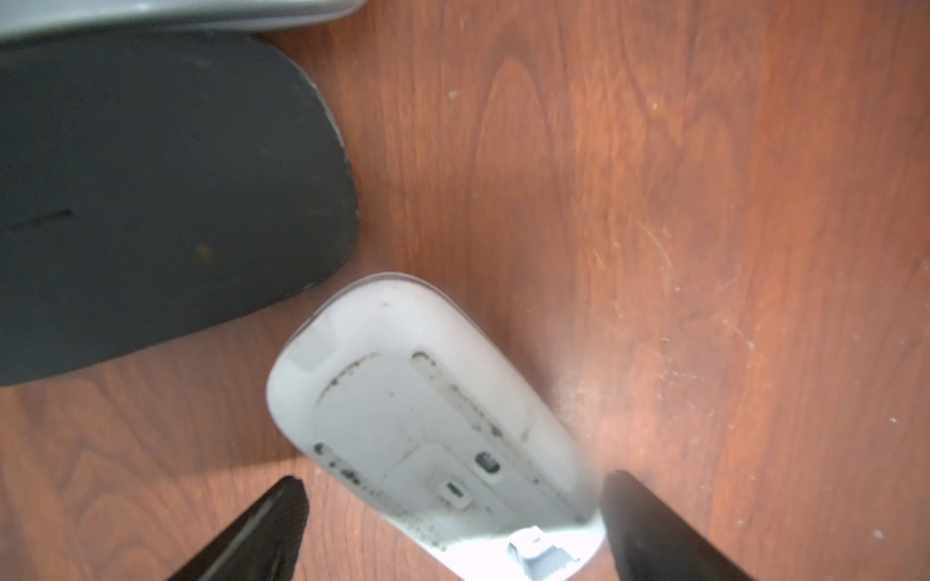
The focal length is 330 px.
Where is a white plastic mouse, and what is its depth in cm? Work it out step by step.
Location: (398, 398)
Edge pixels: (378, 510), (517, 371)
Apparent size = sqrt((517 - 378)^2 + (510 - 371)^2) = 197 px
Actual size ≈ 5.1 cm
Distance from the camera = focal length * actual size / apparent size = 330 * 5.1 / 197 = 8.5 cm
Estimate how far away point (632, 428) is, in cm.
12.2
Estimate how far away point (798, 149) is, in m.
0.106
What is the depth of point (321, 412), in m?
0.078
